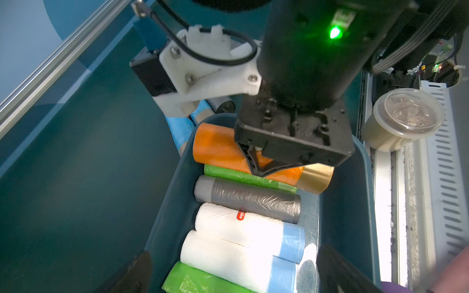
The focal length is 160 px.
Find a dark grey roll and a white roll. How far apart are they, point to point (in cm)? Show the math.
Dark grey roll: pixel (271, 203), depth ≈ 22.7 cm
White roll: pixel (251, 230), depth ≈ 21.4 cm
Difference in the image plane ≈ 4.1 cm
Depth difference = 22.7 − 21.4 = 1.3 cm
Total distance = √(difference in the image plane² + depth difference²) = √(4.1² + 1.3²) = 4.3 cm
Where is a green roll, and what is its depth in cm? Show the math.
Location: (212, 171)
Opposite edges: (204, 169), (297, 188)
Size in pixels = √((297 − 204)² + (188 − 169)²) = 95 px
Physical size ≈ 14.4 cm
Depth = focal length × physical size ÷ size in pixels = 160 × 14.4 ÷ 95 = 24.3 cm
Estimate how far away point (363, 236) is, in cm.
18.1
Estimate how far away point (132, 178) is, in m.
0.32
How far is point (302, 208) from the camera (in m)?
0.26
